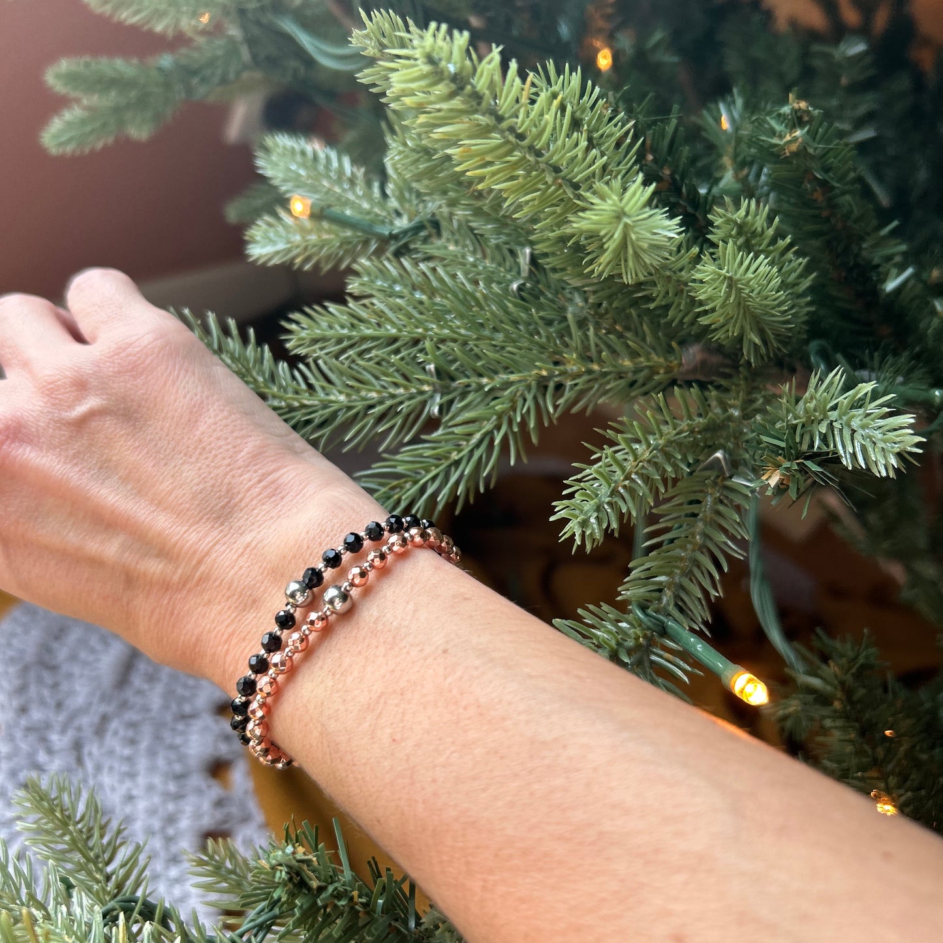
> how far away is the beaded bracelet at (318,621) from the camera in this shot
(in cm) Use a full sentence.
From where the picture was taken, the beaded bracelet at (318,621) is about 21.5 centimeters away.
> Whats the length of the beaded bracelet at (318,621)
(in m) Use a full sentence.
Lengthwise, the beaded bracelet at (318,621) comes in at around 0.060 meters.
